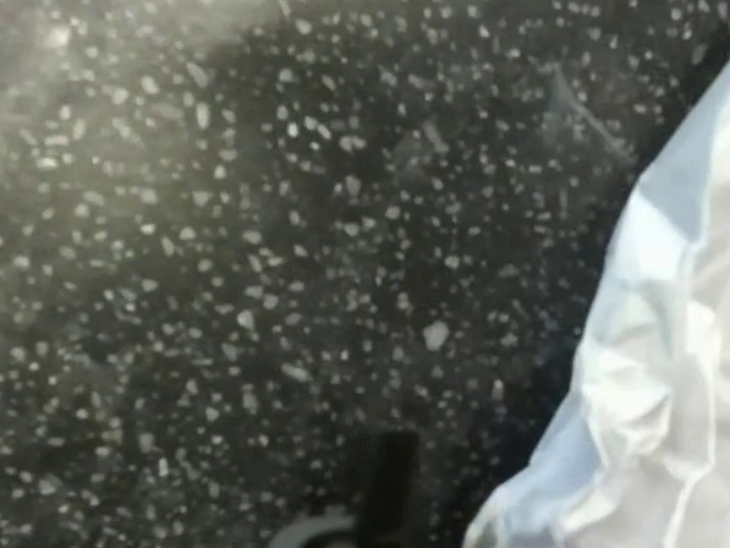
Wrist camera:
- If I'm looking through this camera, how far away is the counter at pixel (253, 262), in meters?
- Around 0.162 meters
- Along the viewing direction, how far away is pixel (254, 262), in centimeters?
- Around 16.1 centimeters
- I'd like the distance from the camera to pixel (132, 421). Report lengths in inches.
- Around 6.6 inches
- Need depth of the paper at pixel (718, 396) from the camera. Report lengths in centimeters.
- Around 13.8 centimeters
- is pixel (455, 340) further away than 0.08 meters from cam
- Yes
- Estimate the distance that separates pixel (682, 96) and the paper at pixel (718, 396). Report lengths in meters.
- Around 0.054 meters
